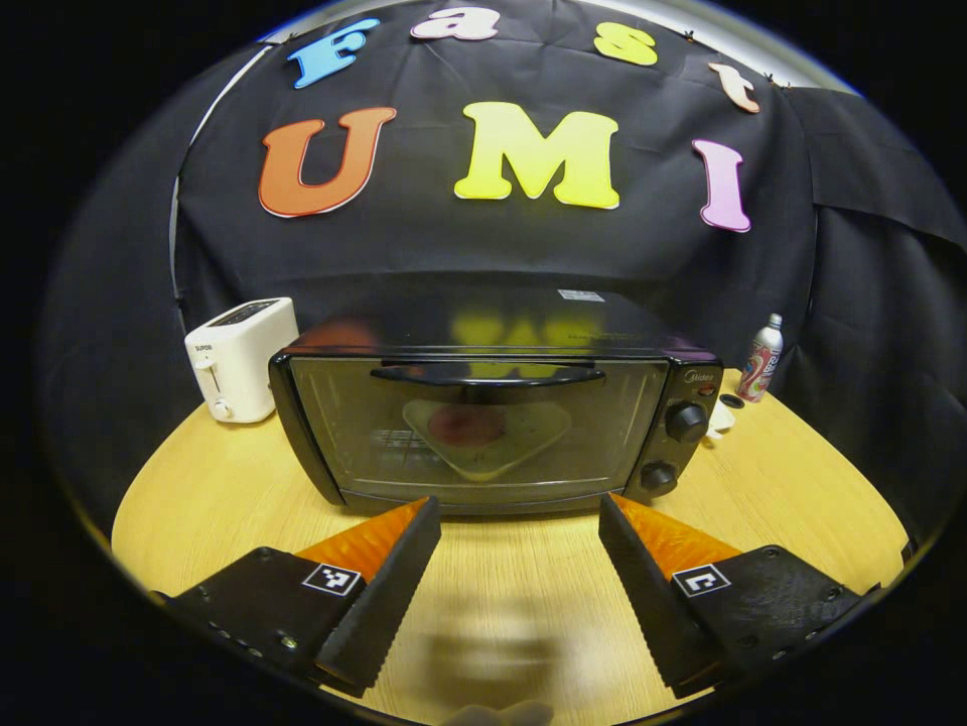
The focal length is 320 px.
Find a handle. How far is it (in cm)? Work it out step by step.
Location: (519, 374)
Edges: (372, 369), (604, 376)
Span in the image = sqrt((604 - 372)**2 + (376 - 369)**2) = 232 px
Physical span ~ 14.0 cm
Depth = focal length * physical span / span in the image = 320 * 14.0 / 232 = 19.3 cm
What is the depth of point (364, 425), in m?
0.195
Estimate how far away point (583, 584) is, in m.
0.206
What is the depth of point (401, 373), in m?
0.173
